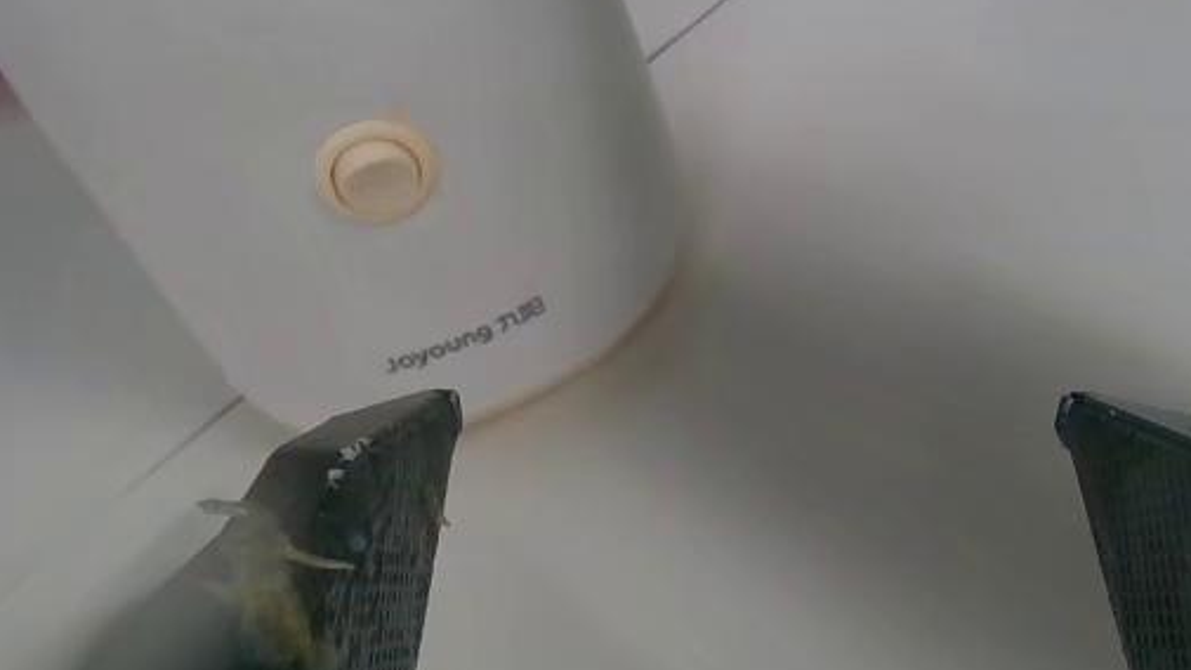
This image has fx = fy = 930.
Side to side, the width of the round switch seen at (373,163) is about 2 centimeters.
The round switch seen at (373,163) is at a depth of 18 centimeters.
